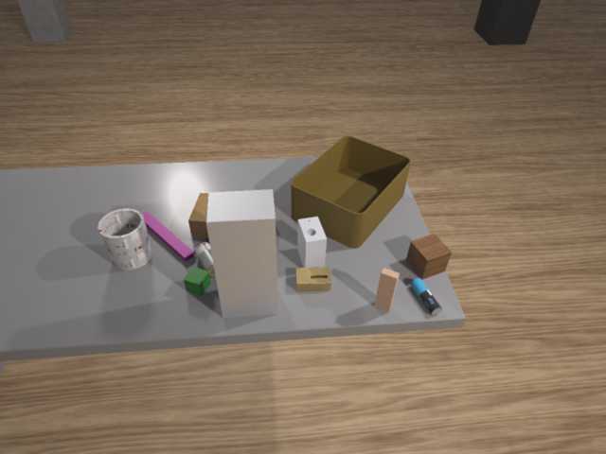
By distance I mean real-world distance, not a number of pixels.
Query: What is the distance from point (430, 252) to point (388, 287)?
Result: 128 mm
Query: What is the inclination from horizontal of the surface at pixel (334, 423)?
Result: 0 deg
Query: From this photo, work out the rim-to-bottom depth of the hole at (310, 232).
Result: 9 mm
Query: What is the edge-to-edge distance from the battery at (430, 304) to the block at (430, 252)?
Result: 12 mm
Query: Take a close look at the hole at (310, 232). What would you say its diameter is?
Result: 19 mm
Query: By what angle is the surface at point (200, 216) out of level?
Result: 1 deg
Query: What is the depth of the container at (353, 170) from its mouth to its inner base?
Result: 89 mm
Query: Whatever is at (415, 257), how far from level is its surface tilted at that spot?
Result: 90 deg
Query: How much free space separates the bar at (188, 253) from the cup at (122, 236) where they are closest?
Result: 27 mm
